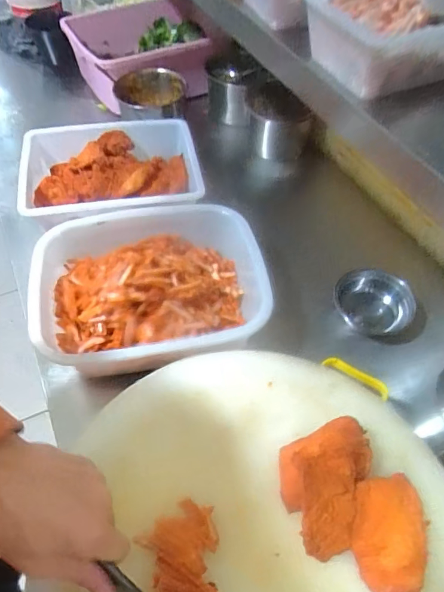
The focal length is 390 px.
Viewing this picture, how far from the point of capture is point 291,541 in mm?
352

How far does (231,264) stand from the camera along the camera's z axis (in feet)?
2.251

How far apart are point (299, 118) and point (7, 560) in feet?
2.845

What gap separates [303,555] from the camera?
34.5 centimetres

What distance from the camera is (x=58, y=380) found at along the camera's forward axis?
0.571 m

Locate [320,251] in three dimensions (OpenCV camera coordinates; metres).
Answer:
(0.267, -0.114, 1.105)

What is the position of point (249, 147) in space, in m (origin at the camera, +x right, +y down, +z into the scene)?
(0.063, -0.340, 0.972)

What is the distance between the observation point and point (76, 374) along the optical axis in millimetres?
568

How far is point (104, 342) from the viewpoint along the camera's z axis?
0.553m

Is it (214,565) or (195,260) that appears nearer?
(214,565)

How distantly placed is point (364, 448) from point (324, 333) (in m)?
0.323

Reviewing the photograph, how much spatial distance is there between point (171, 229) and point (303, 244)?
1.677 feet

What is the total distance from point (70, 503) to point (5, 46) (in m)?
1.451

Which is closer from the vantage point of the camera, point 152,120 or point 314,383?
point 314,383

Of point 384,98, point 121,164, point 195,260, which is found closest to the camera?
point 384,98

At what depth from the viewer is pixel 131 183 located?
0.765 meters

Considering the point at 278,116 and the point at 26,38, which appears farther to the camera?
the point at 26,38

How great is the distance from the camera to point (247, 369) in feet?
1.508

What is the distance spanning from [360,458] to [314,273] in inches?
31.39

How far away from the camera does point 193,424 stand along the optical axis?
42.1 cm

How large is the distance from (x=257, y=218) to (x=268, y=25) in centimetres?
56.2

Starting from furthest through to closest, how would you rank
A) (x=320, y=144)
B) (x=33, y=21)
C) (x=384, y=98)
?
(x=33, y=21)
(x=320, y=144)
(x=384, y=98)

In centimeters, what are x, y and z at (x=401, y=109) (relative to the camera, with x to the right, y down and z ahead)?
(19.0, -19.5, 44.8)
